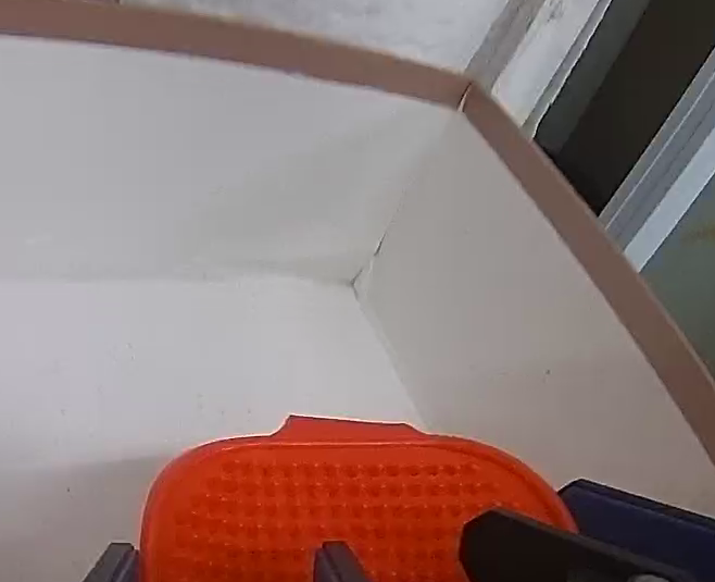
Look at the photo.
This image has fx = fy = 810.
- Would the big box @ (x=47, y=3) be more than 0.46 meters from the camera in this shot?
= no
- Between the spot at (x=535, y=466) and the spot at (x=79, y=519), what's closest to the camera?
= spot at (x=79, y=519)
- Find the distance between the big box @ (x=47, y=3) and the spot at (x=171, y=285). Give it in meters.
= 0.135
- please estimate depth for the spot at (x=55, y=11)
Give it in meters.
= 0.211
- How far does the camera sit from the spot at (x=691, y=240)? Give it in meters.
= 0.576
